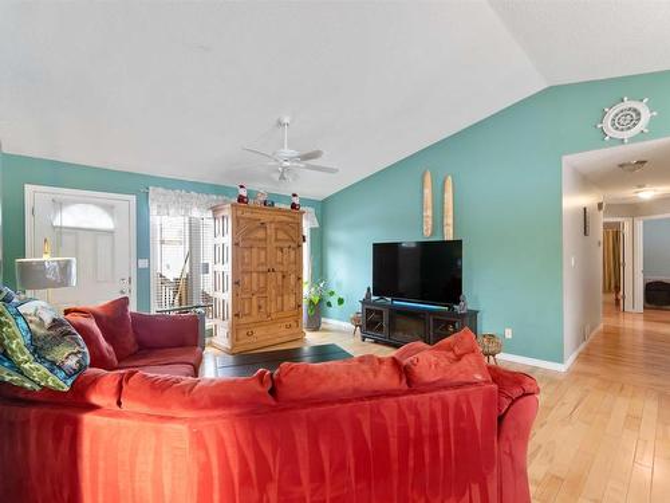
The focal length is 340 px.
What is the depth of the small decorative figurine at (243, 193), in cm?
444.5
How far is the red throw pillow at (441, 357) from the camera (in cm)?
134.1
